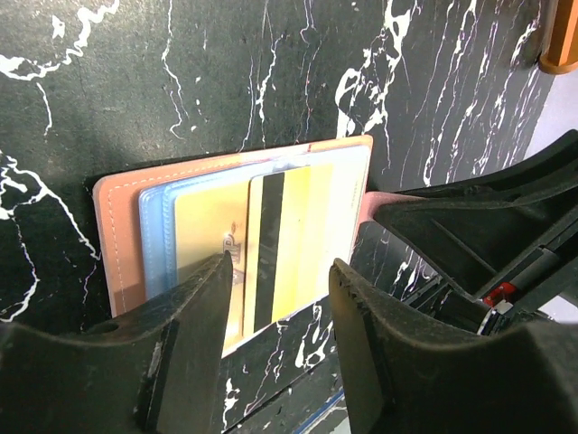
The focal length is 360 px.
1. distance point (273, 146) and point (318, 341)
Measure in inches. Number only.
7
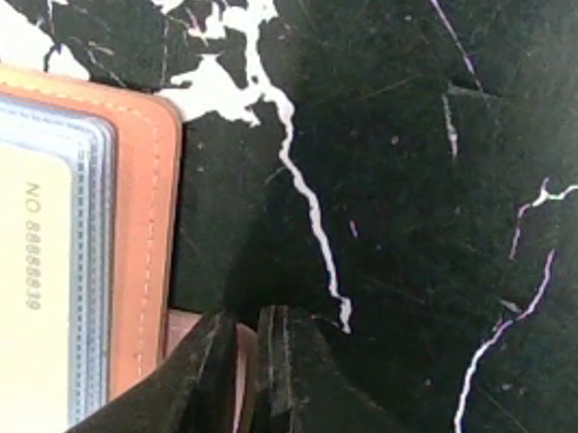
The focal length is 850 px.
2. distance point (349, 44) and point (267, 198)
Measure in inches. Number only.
1
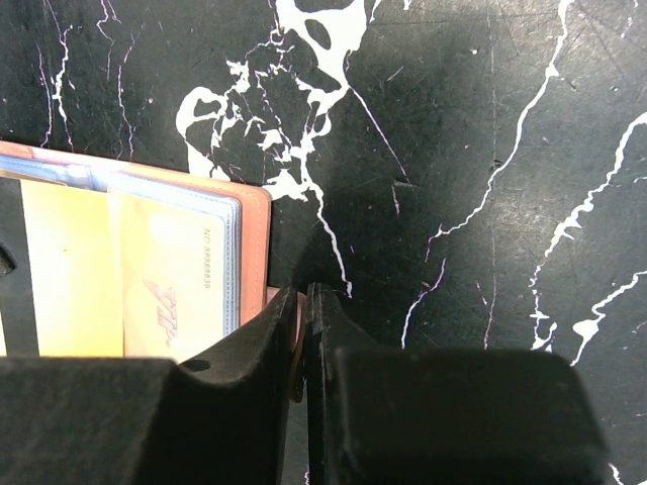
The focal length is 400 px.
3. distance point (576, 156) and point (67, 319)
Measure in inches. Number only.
8
